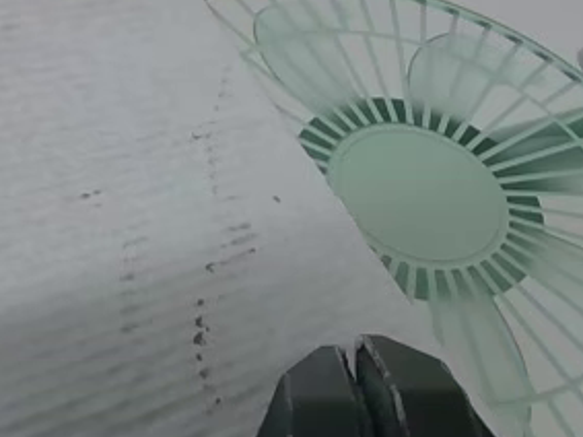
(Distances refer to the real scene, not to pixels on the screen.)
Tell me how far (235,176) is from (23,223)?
0.102ft

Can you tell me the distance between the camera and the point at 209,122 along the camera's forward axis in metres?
0.126

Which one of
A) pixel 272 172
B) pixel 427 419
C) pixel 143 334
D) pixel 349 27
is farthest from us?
pixel 349 27

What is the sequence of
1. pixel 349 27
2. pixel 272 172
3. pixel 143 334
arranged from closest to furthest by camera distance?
1. pixel 143 334
2. pixel 272 172
3. pixel 349 27

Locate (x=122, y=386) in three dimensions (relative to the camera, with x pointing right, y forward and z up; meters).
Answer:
(-0.020, 0.093, -0.020)

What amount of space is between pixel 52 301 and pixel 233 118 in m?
0.044

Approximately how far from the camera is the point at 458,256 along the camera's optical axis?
0.121 m

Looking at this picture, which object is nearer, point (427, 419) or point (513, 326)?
point (427, 419)

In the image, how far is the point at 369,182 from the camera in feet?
0.415

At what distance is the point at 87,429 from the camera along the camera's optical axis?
3.49 inches

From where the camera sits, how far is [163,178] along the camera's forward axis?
0.117 m

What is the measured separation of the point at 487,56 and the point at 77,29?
75 mm

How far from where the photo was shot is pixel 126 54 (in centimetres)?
13.1

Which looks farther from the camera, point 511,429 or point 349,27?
point 349,27

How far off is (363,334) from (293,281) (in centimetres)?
1.6

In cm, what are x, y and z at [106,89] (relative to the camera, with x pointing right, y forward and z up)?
(-2.8, 12.6, 1.9)

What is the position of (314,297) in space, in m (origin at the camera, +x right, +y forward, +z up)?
(0.003, 0.109, -0.011)

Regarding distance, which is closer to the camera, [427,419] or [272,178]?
[427,419]

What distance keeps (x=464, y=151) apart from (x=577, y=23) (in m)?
0.057

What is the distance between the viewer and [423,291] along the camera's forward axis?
0.114 meters

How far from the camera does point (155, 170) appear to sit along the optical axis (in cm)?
11.7

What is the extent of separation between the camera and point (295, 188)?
0.397 feet
